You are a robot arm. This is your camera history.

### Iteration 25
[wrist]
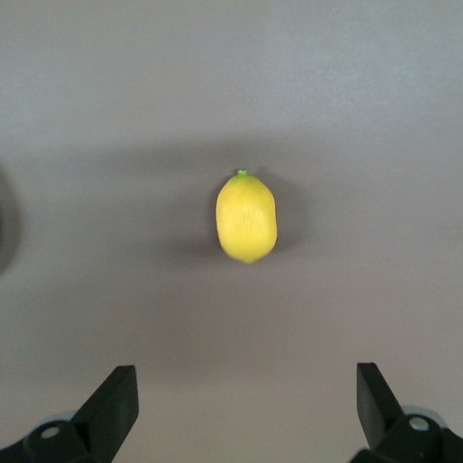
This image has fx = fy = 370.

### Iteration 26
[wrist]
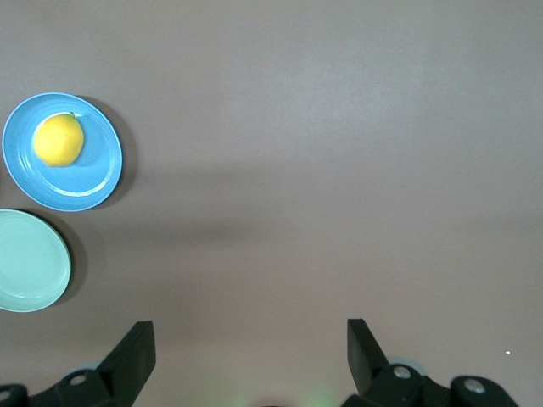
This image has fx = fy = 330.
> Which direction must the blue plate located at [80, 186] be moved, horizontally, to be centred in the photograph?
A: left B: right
B
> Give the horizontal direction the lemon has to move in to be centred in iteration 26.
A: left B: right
B
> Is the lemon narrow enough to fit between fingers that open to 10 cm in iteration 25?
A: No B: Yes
B
